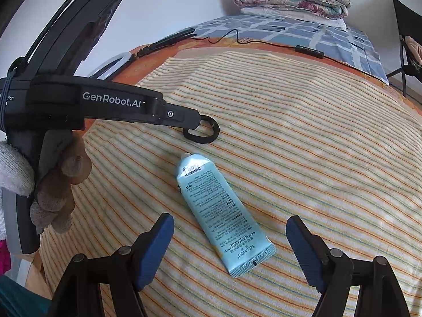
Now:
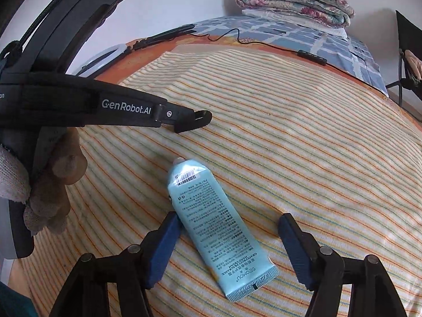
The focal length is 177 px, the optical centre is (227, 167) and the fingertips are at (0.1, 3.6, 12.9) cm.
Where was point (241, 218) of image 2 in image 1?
[240, 202]
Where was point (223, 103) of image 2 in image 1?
[224, 103]
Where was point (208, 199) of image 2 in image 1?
[212, 187]
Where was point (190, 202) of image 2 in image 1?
[196, 190]
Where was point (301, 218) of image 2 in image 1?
[297, 199]
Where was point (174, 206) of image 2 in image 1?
[182, 194]
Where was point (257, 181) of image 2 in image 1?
[255, 170]
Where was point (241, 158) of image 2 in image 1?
[241, 150]
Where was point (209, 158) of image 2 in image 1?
[212, 152]
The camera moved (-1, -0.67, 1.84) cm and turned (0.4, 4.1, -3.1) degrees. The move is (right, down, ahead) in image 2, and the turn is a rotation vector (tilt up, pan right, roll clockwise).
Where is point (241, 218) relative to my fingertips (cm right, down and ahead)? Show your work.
In image 1: (240, 202)
Lens distortion: small
Corrected for the turn = (240, 202) rotated by (-0.4, -4.1, 3.1) degrees = (225, 204)
Shift in x = 225 - 241 = -16 px
Pixels from centre = 225 - 227 = -2 px
Depth = (focal length * move right - pixels from centre * move ahead) / shift = (177 * (-1) - (-2) * 1.84) / (-16) = (-177 - (-3.68)) / (-16) = -173.32 / (-16) = 10.8 cm
Right of the camera = (x - centre x) * depth / focal length = (241 - 227) * 10.8 / 177 = 0.9 cm
Down from the camera = (y - centre y) * depth / focal length = (218 - 167) * 10.8 / 177 = 3.1 cm
From the fingertips = (right, down, depth) - fingertips = (0.9, 3.1, 10.8) - (0.1, 3.6, 12.9) = (0.8, -0.5, -2.1) cm
Between the fingers? yes
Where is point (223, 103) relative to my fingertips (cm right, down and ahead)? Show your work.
In image 1: (224, 103)
Lens distortion: small
Corrected for the turn = (224, 103) rotated by (-0.4, -4.1, 3.1) degrees = (215, 104)
Shift in x = 215 - 223 = -8 px, too small to triangulate
Depth: about 18.7 cm
Right of the camera: about -0.5 cm
Down from the camera: about -7.1 cm
From the fingertips = (right, down, depth) - fingertips = (-0.5, -7.1, 18.7) - (0.1, 3.6, 12.9) = (-0.6, -10.7, 5.8) cm
Between the fingers? no
